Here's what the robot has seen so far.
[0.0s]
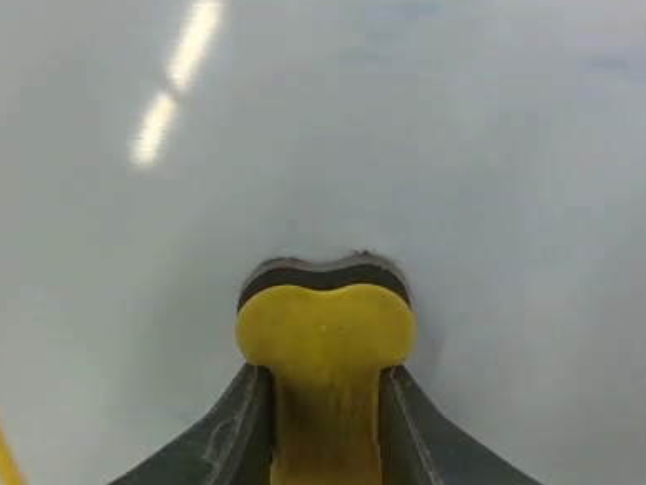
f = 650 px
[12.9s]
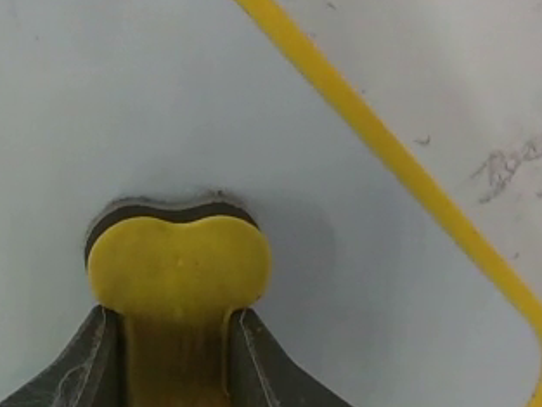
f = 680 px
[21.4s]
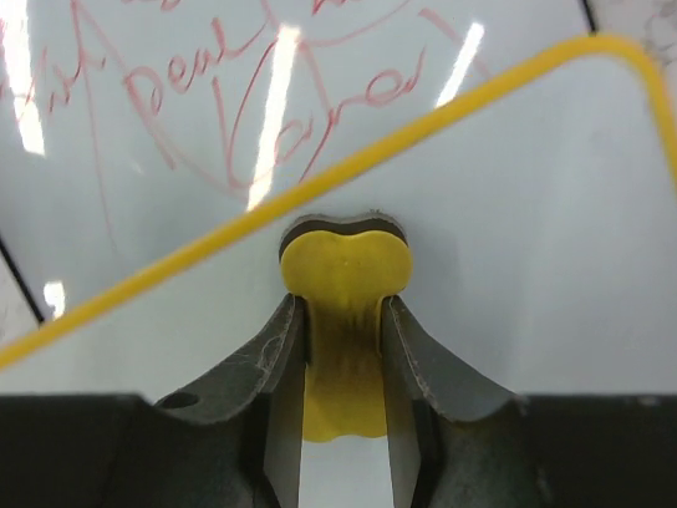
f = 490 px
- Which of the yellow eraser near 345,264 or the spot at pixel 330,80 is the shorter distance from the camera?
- The nearer one is the yellow eraser near 345,264.
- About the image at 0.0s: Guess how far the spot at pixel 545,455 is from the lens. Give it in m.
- Its depth is about 0.188 m.
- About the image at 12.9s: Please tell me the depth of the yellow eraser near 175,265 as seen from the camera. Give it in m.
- Around 0.134 m.
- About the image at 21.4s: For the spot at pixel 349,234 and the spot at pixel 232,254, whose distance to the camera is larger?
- That would be the spot at pixel 232,254.
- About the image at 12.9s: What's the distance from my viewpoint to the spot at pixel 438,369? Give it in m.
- It's 0.181 m away.
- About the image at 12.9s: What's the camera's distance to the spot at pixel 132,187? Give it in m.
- The spot at pixel 132,187 sits about 0.143 m away.
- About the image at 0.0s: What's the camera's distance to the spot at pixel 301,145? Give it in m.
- 0.138 m.
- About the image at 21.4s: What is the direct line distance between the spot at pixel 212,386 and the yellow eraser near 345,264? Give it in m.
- I'd say 0.059 m.
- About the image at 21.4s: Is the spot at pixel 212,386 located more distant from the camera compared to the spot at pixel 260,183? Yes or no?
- No
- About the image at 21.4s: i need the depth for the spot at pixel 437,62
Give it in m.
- Roughly 0.307 m.
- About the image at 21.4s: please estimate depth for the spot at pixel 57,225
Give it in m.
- Close to 0.322 m.
